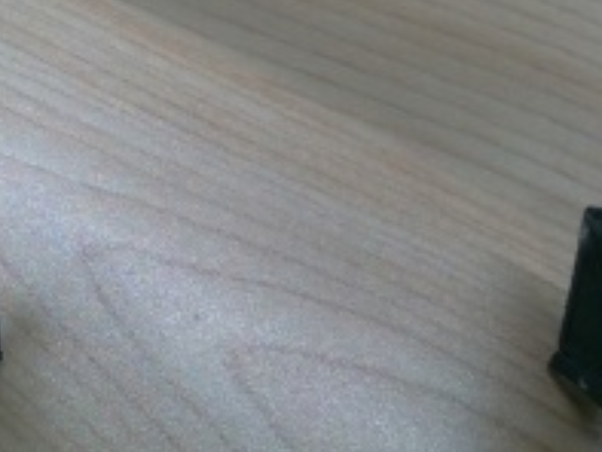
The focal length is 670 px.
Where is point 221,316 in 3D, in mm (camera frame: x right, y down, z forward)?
(-12, 14, 101)

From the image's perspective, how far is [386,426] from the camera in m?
0.10

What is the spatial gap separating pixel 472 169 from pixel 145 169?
5.6cm

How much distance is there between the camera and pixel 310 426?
96 mm

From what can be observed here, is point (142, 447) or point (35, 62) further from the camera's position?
point (35, 62)

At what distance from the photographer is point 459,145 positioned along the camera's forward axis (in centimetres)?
11.9

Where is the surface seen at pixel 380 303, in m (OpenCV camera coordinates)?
(0.012, 0.012, 0.105)

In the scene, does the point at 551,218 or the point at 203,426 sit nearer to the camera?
the point at 203,426

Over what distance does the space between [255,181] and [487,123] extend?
1.69 inches

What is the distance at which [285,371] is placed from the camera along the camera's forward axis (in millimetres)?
99

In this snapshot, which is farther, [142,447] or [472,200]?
[472,200]

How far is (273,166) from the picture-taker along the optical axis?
0.372ft

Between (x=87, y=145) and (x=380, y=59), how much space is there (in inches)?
2.22

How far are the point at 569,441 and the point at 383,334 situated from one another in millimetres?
29

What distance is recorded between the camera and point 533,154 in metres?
0.12

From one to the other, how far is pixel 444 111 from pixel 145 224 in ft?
0.19

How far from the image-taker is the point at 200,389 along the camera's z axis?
9.6 centimetres

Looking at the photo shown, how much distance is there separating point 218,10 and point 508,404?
86mm

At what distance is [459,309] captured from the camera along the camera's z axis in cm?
10.6

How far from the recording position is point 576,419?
0.10m

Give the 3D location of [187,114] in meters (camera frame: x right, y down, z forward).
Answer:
(-0.020, -0.020, 0.116)
